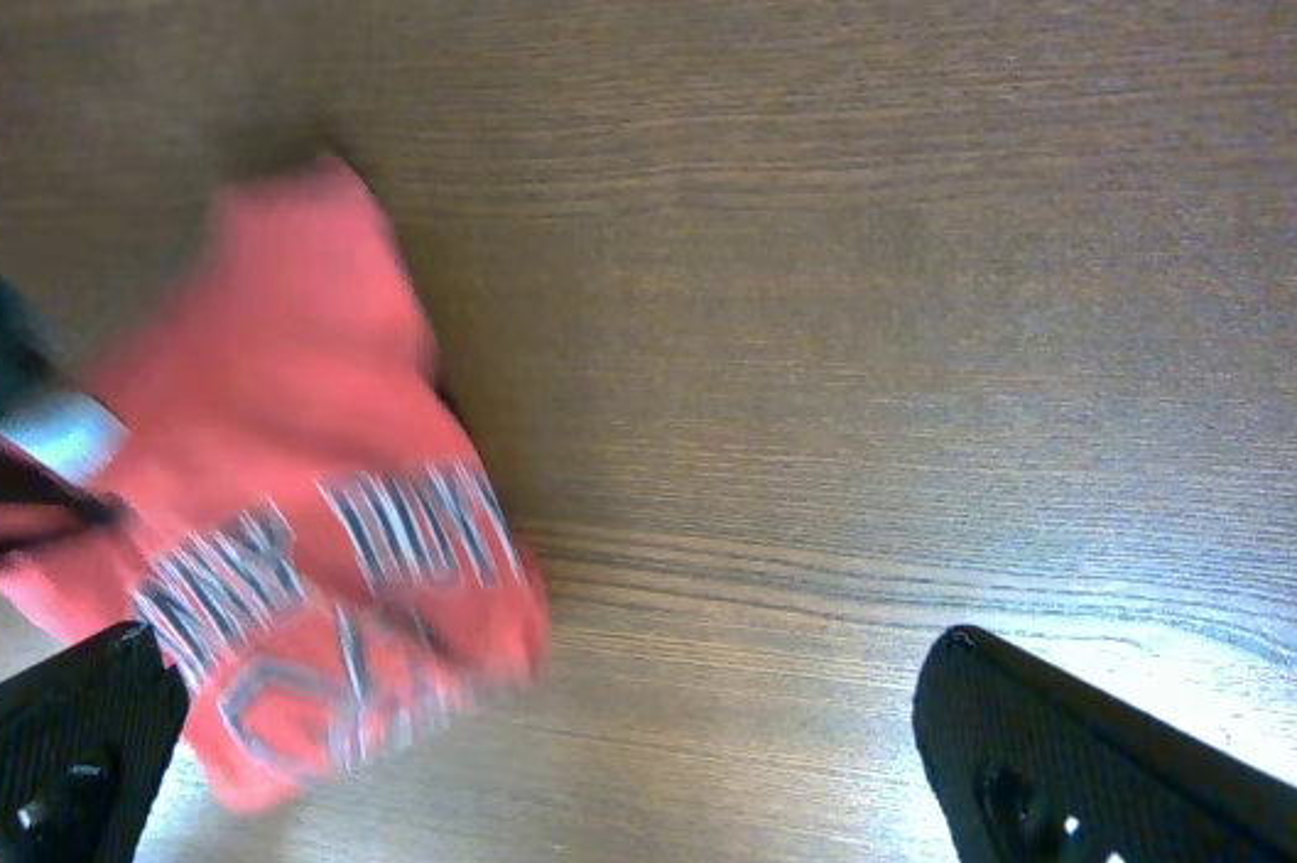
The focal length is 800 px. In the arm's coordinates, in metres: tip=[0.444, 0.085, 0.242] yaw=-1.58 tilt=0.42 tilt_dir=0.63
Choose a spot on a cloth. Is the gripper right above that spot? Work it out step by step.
Cloth: pixel (319, 565)
Where the gripper would land: (702, 469)
Error right in the image ≈ -0.145 m
Error up in the image ≈ -0.035 m
Image right, in the arm's axes = (cos(yaw), sin(yaw)) = (cos(-1.58), sin(-1.58)) = (-0.009, -1.000)
Image up, in the arm's axes = (-sin(yaw), cos(yaw)) = (1.000, -0.009)
Move = error right · image right + error up · image up = -0.145 · (-0.009, -1.000) + (-0.035) · (1.000, -0.009) = (-0.034, 0.145) m
Goal = tip + move = (0.444, 0.085) + (-0.034, 0.145) = (0.410, 0.230) m
Distance to move = √((-0.034)² + 0.145²) = 0.149 m
Lined up (within 0.02 m)? 0.149 ≥ 0.02, so no
